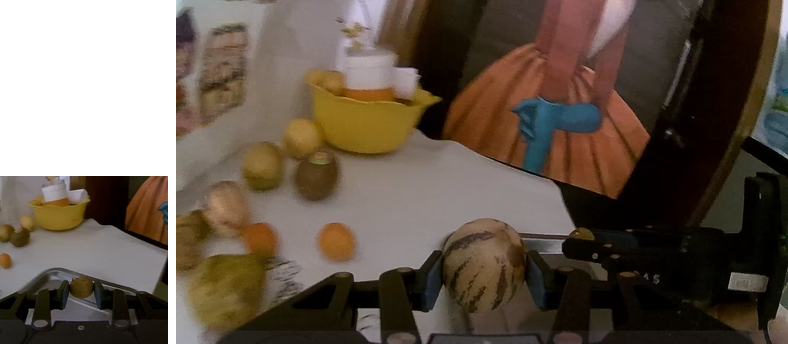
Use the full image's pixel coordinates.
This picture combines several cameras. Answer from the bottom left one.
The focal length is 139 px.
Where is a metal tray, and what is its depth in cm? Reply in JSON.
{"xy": [52, 276], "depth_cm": 27.0}
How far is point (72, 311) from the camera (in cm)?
20.3
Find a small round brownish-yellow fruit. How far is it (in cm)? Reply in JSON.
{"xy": [81, 287], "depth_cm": 13.4}
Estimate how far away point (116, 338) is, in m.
0.045
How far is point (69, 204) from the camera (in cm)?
45.5
